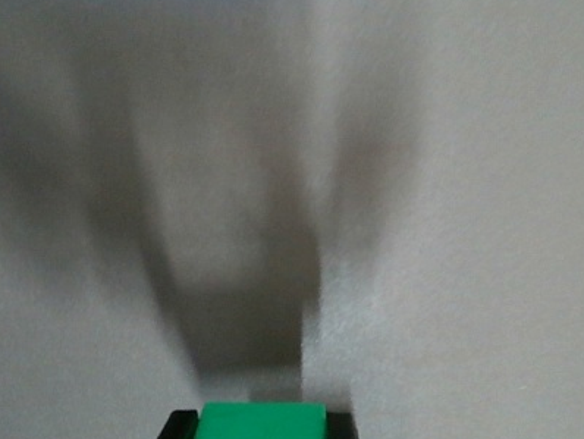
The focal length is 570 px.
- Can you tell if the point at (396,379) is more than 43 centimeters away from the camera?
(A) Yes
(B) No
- B
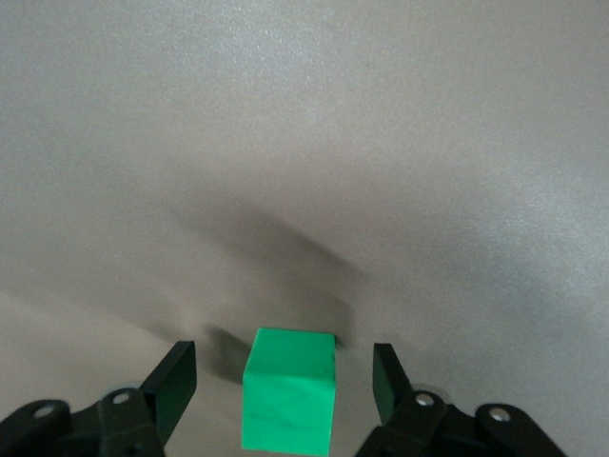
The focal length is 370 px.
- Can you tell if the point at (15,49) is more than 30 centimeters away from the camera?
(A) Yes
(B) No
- B
